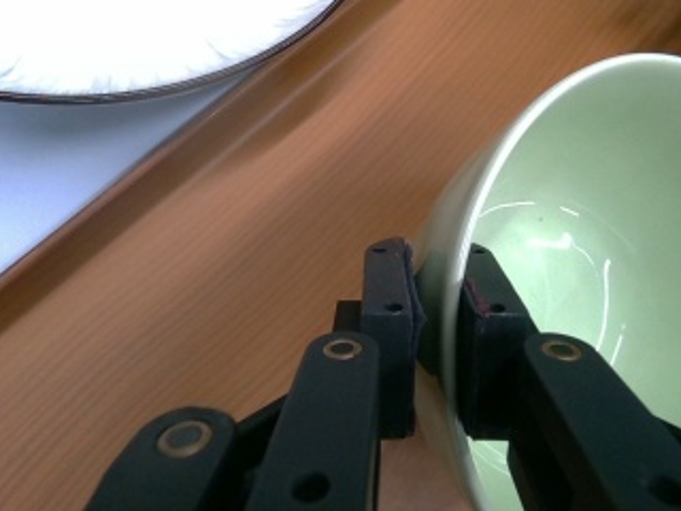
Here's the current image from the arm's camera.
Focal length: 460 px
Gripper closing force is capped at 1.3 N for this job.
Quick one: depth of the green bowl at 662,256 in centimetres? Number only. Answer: 17.4
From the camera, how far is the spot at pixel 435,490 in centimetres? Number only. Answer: 19.3
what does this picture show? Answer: A wrist-camera view of black gripper fingers clamped on the side of a light green bowl over a wood-grain surface.
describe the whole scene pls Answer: A black two-finger gripper is pinching the rim of a pale green bowl, with one finger inside and one outside. The surface below is brown with a wood grain. At the top left there's part of a white item with a dark curved edge, over a pale bluish-white area.
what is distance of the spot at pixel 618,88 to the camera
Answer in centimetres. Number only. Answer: 12.4
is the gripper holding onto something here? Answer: Yes, the rim of a bowl.
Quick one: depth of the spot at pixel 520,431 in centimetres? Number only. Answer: 7.4
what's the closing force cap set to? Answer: 1.3 N
